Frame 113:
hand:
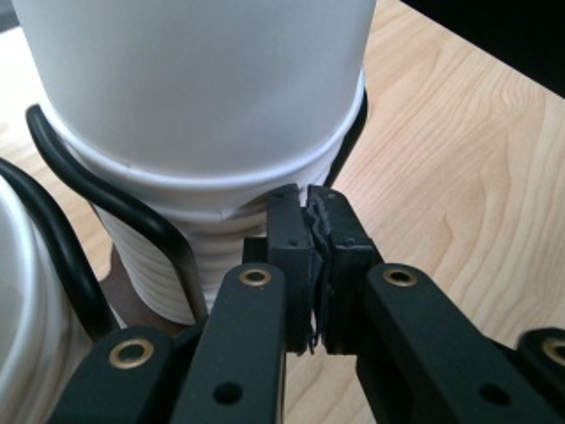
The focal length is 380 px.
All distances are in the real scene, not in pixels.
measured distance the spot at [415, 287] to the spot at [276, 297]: 25 millimetres
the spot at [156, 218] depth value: 105 millimetres
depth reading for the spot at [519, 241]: 269 millimetres
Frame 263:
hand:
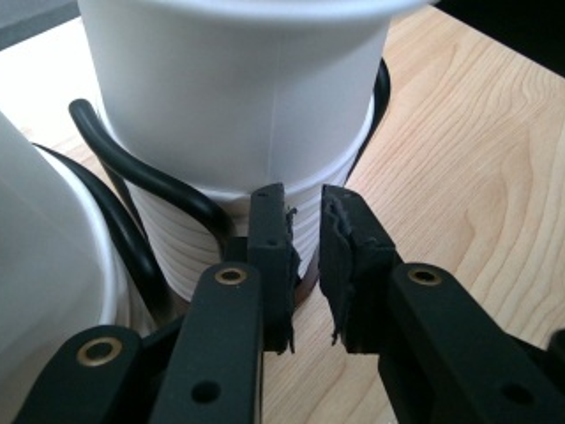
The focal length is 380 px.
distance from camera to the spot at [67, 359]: 56 millimetres
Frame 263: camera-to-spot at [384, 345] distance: 83 millimetres
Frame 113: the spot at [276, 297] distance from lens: 66 millimetres
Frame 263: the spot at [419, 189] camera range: 273 millimetres
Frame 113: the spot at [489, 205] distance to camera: 281 millimetres
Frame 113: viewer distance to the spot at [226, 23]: 71 millimetres
